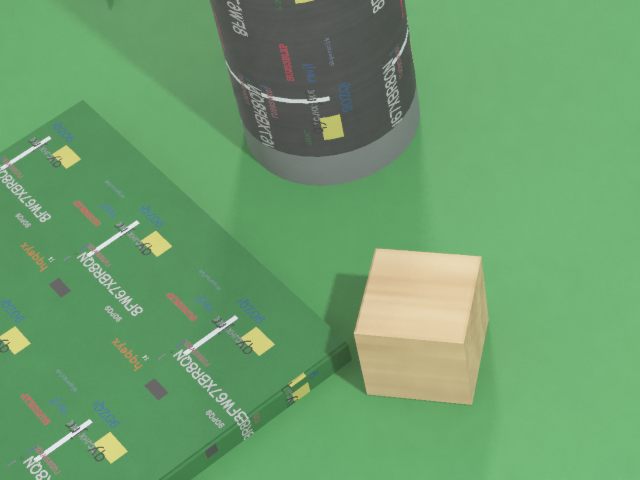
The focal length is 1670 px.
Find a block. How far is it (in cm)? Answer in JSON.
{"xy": [422, 325], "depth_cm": 49.3}
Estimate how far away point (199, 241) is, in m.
0.559
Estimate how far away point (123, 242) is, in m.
0.564
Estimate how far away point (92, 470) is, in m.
0.506
